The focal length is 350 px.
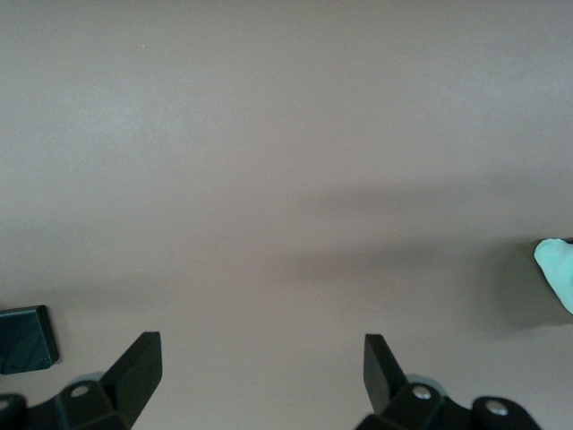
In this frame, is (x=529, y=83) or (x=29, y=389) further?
(x=29, y=389)

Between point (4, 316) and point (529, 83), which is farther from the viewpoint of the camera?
point (4, 316)

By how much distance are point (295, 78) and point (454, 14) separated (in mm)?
196

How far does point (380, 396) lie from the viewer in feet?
0.396

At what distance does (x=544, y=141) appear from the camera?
1.384 ft

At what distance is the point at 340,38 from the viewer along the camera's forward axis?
1.300 feet

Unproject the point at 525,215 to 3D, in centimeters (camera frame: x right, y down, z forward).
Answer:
(30.4, -0.1, 44.0)

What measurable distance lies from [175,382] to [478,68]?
1.844 feet

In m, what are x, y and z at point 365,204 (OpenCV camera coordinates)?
(0.096, -0.015, 0.434)

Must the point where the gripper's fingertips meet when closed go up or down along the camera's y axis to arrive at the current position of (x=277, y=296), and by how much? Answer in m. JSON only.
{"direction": "down", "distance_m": 0.045}

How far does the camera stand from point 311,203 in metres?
0.433

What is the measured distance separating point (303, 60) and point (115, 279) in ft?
1.186

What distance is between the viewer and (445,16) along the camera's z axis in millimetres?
393

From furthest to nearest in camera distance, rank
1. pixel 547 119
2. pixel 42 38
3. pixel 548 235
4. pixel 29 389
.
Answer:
pixel 29 389 > pixel 548 235 > pixel 547 119 > pixel 42 38

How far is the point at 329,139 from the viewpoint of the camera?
418 millimetres

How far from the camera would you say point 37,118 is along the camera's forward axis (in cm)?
40.8

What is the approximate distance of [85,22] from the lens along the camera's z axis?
0.389 metres

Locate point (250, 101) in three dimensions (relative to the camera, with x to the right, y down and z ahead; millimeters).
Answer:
(-45, -135, 408)

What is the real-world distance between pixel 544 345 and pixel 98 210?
2.047 ft

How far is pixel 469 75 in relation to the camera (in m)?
0.406

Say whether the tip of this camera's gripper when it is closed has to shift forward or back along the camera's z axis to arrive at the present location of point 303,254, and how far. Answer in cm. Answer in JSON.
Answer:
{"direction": "forward", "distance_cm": 28.2}

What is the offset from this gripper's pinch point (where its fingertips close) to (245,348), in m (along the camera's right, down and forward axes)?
(-0.048, 0.119, 0.307)

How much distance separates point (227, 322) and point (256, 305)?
4.6 centimetres

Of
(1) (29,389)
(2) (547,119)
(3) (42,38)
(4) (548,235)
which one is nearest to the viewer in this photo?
(3) (42,38)

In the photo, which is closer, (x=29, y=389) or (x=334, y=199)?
(x=334, y=199)

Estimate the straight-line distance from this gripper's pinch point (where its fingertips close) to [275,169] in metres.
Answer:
0.285

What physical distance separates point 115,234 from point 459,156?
44.1 centimetres
